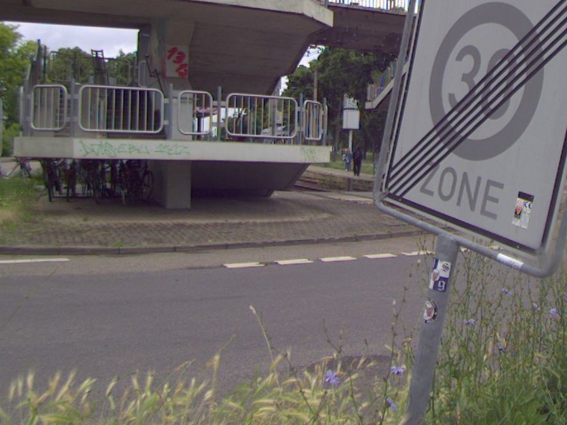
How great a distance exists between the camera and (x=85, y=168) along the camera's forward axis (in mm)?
15425

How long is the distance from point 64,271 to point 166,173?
6.77 m

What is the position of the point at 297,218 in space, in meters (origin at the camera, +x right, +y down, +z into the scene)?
(0.30, 0.11, 12.99)

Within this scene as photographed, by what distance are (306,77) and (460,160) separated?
2196 inches

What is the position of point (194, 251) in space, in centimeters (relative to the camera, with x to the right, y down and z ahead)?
(-124, 51, 992)

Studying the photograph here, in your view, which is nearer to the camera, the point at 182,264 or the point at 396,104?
the point at 396,104

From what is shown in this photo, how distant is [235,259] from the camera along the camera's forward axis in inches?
356

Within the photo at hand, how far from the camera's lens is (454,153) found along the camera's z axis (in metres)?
2.25

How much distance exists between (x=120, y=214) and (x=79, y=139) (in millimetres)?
1581

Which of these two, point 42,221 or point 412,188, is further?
point 42,221

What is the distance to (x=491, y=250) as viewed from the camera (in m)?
10.0

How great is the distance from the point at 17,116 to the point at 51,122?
1.85 m

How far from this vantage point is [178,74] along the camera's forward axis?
15284 mm

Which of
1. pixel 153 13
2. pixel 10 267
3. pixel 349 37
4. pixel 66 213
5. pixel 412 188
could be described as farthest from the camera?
pixel 349 37

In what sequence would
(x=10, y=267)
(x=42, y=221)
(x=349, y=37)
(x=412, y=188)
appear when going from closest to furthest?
(x=412, y=188) → (x=10, y=267) → (x=42, y=221) → (x=349, y=37)

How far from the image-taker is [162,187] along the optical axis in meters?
14.7

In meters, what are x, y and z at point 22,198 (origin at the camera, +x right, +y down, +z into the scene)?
(-5.33, -0.32, 14.82)

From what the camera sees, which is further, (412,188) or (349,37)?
(349,37)

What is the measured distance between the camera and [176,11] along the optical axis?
46.3ft

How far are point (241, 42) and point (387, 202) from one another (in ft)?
45.3

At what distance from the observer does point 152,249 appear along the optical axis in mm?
10123

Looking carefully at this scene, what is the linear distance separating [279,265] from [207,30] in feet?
26.5

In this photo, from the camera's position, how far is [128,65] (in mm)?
20663
